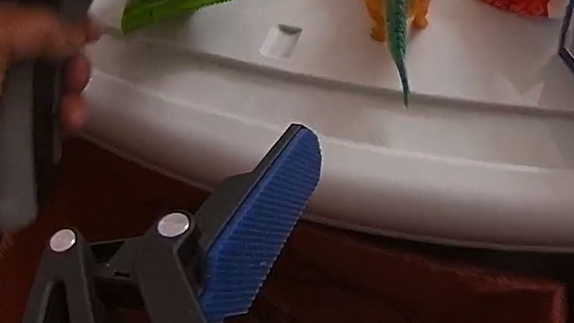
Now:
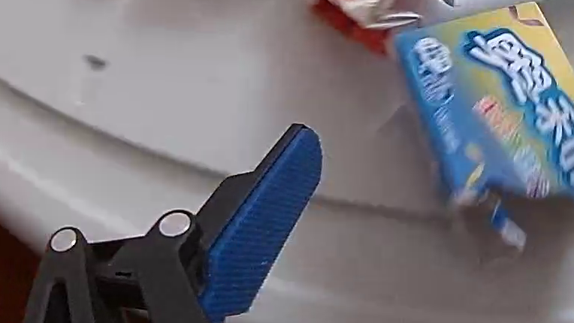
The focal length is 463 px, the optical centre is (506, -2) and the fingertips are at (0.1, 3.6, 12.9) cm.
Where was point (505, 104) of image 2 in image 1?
out of view
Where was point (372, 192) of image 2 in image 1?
[552, 102]
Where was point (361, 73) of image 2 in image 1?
[525, 32]
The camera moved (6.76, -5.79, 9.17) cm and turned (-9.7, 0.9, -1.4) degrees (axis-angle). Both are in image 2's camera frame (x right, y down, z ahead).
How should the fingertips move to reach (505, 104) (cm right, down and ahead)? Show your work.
In image 1: out of view, so can't triangulate
Depth by eye ≈ 13.6 cm
Right of the camera = (x − centre x) × depth ÷ focal length = (505 − 506) × 13.6 ÷ 463 = 0.0 cm
Down from the camera = (y − centre y) × depth ÷ focal length = (104 − (-2)) × 13.6 ÷ 463 = 3.1 cm
Offset = (right, down, depth) − fingertips = (0.0, 3.1, 13.6) − (0.1, 3.6, 12.9) = (-0.1, -0.5, 0.7) cm
Between the fingers? maybe
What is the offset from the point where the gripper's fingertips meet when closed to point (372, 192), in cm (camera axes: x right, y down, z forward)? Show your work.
In image 1: (552, 102)
Lens distortion: too large to triangulate
Depth by eye ≈ 15.7 cm
Right of the camera ≈ -5.0 cm
Down from the camera ≈ 7.3 cm
Offset = (right, down, depth) − fingertips = (-5.0, 7.3, 15.7) − (0.1, 3.6, 12.9) = (-5.1, 3.7, 2.8) cm
Between the fingers? no
